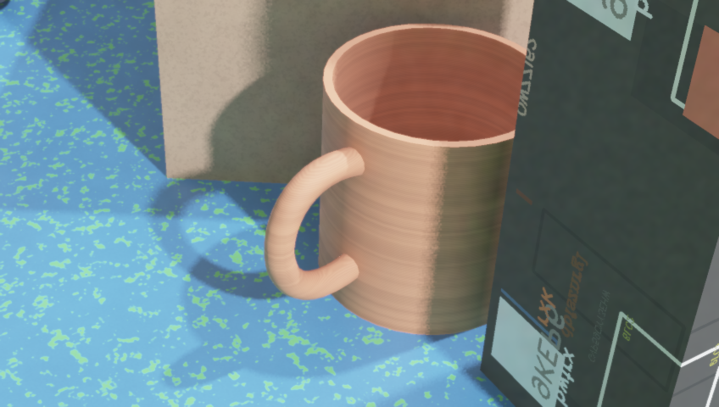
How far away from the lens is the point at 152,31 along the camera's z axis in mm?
579

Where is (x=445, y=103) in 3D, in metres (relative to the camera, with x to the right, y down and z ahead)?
(0.033, -0.038, 0.447)

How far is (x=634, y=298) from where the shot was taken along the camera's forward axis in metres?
0.32

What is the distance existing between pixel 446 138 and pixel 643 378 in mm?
156

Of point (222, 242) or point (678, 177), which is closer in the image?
point (678, 177)

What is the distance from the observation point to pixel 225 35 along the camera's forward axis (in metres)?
0.44

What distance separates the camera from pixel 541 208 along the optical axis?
0.34 meters

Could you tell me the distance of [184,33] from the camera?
443 mm

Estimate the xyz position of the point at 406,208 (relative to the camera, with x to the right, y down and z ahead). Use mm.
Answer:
(15, 2, 385)

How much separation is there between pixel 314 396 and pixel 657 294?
129 mm

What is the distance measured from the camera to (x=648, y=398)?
328 mm

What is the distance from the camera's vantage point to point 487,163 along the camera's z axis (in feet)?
1.23

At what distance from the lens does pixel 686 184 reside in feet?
0.95

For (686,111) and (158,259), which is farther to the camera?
(158,259)

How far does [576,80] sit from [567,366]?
93mm

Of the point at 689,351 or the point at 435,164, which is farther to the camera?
the point at 435,164

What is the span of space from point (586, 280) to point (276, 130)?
6.79 inches
